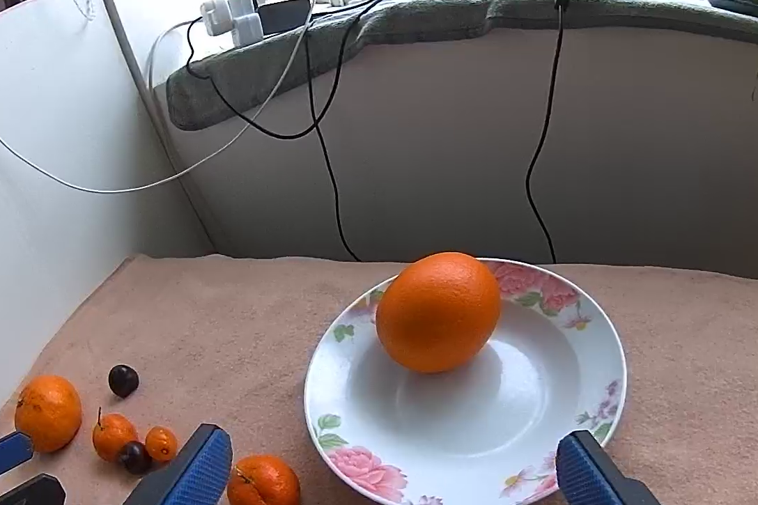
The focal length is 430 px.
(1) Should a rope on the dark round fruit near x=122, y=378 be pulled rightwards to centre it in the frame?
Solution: yes
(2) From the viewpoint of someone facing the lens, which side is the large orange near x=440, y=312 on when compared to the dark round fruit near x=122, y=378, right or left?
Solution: left
